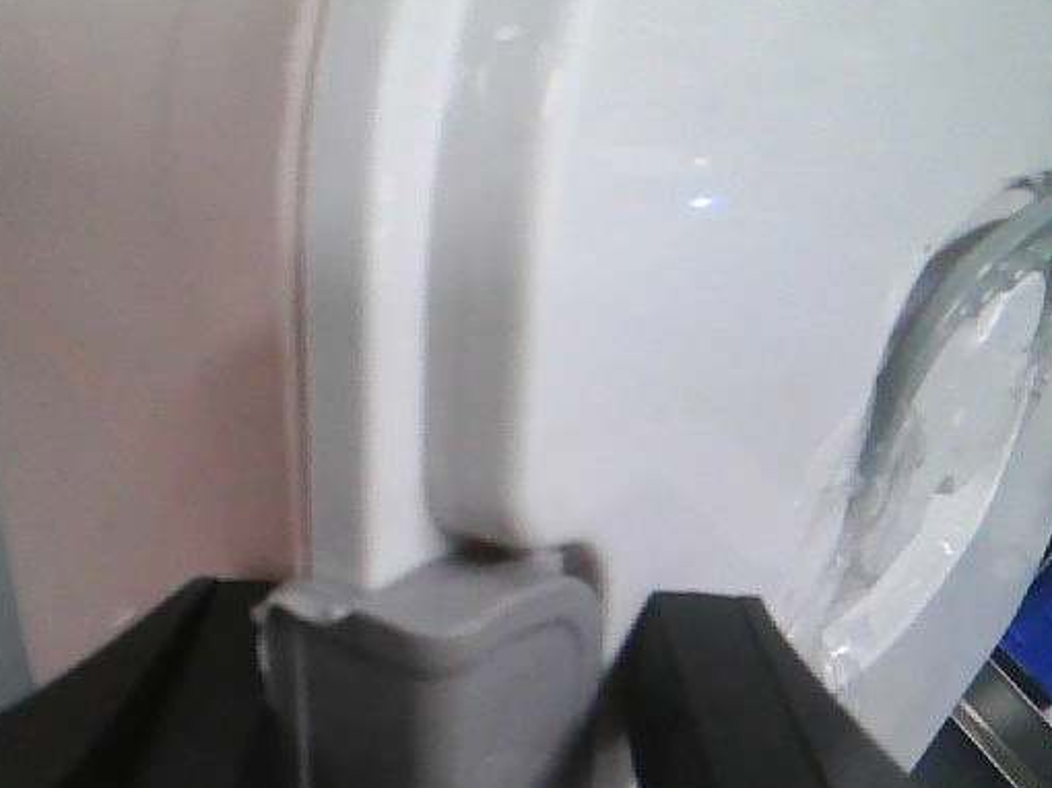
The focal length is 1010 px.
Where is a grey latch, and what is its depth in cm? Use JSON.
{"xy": [432, 696], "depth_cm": 9.0}
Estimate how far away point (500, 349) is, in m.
0.092
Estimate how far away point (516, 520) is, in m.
0.098
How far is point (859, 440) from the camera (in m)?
0.178
